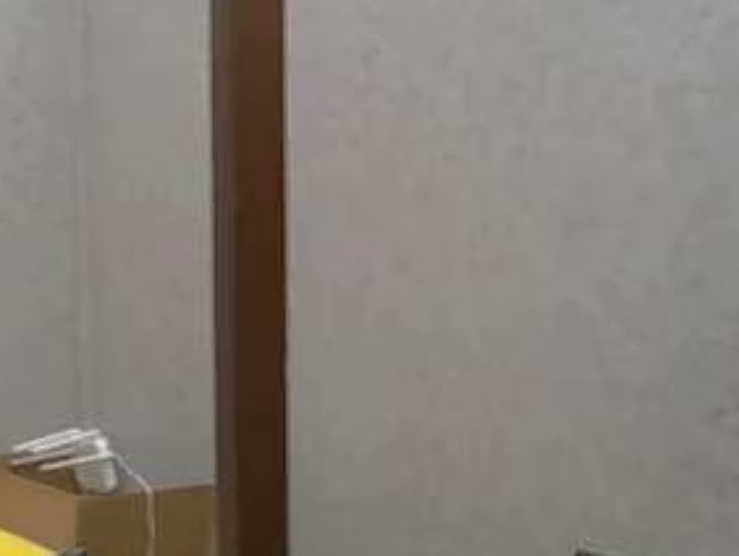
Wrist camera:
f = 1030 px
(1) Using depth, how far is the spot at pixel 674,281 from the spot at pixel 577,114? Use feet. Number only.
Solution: 0.8
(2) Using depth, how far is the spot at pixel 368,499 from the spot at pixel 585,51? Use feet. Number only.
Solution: 2.1
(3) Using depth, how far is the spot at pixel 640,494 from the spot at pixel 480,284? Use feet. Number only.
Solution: 1.1
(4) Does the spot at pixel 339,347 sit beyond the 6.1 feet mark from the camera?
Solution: no
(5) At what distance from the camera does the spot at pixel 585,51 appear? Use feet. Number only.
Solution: 4.2
